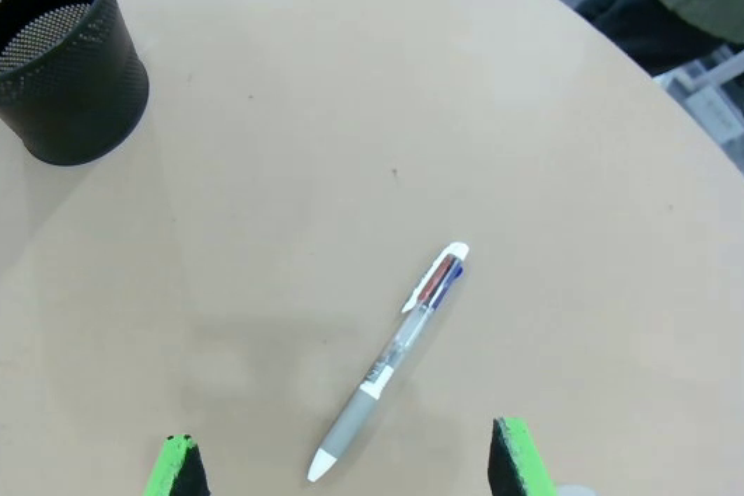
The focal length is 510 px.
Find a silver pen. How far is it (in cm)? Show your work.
Pixel: (394, 360)
Opposite edges: (308, 481), (463, 243)
Size in pixels = √((463 − 308)² + (481 − 243)²) = 284 px
Physical size ≈ 14.2 cm
Depth = focal length × physical size ÷ size in pixels = 510 × 14.2 ÷ 284 = 25.5 cm
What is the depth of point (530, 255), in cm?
26.8
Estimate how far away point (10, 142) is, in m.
0.234
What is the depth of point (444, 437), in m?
0.252
